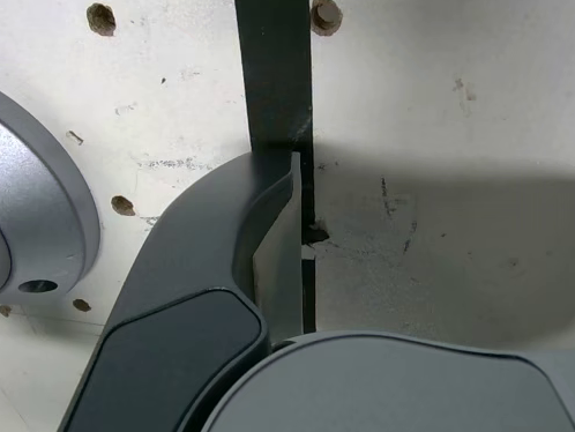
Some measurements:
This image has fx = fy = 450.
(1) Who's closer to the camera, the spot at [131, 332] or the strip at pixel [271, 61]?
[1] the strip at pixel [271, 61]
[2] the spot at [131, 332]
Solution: [2] the spot at [131, 332]
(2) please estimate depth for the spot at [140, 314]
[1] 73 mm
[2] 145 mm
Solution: [1] 73 mm
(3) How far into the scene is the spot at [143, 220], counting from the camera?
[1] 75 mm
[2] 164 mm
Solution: [2] 164 mm
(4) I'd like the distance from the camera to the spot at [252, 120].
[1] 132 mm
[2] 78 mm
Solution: [1] 132 mm
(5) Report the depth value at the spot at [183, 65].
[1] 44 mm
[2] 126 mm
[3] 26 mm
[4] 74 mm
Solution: [2] 126 mm
